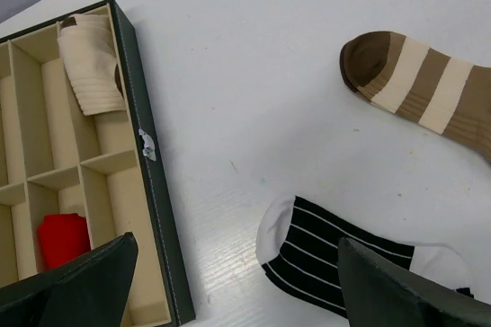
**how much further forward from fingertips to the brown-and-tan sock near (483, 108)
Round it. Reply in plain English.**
19 centimeters forward.

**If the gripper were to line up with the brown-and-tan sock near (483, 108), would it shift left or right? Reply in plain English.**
My answer: right.

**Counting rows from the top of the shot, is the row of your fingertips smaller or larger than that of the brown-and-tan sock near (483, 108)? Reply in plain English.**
The row number is larger for the fingertips.

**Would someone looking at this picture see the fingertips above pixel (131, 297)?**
Yes.

